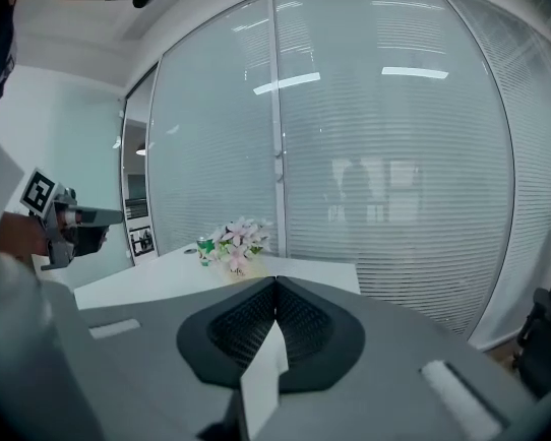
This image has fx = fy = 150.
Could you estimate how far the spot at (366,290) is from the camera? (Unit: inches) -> 22 inches
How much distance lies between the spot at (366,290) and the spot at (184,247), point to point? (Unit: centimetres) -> 88 centimetres
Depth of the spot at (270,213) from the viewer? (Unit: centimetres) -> 65 centimetres
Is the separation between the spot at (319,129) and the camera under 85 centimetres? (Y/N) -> Y
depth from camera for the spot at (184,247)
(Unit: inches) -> 29 inches
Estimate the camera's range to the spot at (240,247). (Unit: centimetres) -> 40 centimetres
